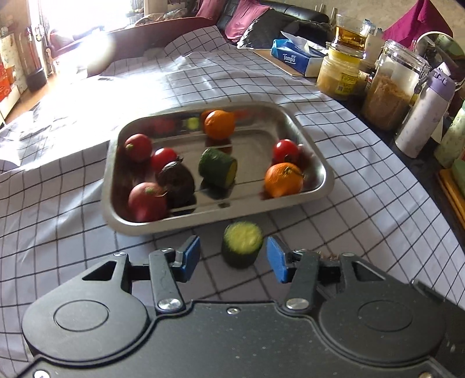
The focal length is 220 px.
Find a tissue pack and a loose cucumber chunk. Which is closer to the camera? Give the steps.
Tissue pack: at (293, 57), depth ≈ 46.3 cm
Loose cucumber chunk: at (243, 244), depth ≈ 16.9 cm
Depths: 16.9 < 46.3
Closer: loose cucumber chunk
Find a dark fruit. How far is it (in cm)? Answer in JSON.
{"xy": [177, 182], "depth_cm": 21.4}
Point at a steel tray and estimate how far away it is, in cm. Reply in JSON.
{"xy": [325, 186], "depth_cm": 21.7}
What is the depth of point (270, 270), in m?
0.191
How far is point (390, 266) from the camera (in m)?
0.193
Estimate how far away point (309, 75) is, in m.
0.462
